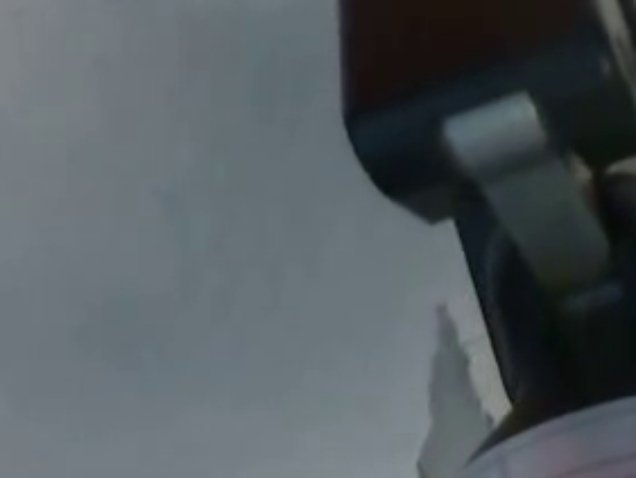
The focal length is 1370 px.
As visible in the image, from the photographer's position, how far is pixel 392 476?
1.764 ft

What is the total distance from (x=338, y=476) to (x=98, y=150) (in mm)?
184

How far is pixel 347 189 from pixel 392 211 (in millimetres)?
18

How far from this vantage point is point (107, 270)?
45.5cm

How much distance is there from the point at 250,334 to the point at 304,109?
0.102 m

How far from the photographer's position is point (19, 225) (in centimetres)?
44.0

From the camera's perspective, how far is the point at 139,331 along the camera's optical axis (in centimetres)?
47.6

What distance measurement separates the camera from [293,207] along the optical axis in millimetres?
434

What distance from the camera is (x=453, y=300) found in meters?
0.465

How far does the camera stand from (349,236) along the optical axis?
44.3cm

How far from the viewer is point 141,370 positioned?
0.491 meters

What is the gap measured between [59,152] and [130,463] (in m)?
0.157

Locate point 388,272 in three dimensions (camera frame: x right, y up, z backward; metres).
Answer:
(0.023, -0.011, -0.455)

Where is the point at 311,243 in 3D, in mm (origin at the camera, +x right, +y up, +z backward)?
(-2, -1, -446)

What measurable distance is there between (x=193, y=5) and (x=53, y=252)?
0.109 m

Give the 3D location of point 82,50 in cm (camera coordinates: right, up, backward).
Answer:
(-6.5, 5.3, -39.1)

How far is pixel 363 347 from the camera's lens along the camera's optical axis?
48.3 centimetres

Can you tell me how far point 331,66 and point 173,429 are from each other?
17.9 centimetres
